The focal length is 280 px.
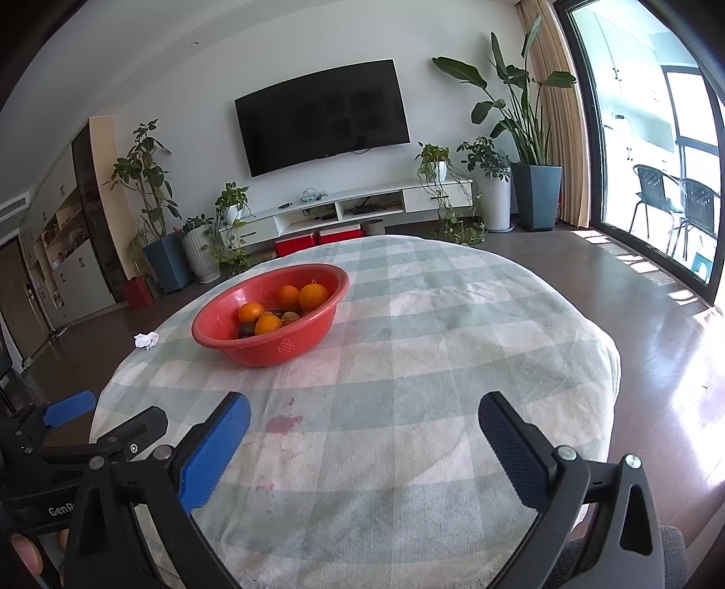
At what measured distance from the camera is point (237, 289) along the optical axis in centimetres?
36.7

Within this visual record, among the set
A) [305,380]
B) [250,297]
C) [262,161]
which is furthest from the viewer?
[262,161]

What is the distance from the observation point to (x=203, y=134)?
1830mm

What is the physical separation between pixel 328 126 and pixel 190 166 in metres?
1.364

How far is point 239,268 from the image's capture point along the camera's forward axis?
2.097 meters

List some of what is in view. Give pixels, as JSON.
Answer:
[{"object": "dark floor", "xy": [657, 326]}]

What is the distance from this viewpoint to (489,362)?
23.4 cm

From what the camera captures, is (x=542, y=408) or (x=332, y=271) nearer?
(x=542, y=408)

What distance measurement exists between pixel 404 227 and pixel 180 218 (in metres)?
2.039

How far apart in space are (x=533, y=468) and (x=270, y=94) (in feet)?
8.469

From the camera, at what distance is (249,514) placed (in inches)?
5.75

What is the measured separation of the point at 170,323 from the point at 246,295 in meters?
0.225

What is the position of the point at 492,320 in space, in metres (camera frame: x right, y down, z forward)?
(0.144, 0.006, 0.285)

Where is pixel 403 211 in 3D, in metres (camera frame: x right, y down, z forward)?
(0.302, -0.770, 1.960)

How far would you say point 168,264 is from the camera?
209.8cm

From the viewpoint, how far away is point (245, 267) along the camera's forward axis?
2.077 m

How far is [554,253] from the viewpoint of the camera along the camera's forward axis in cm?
149.5
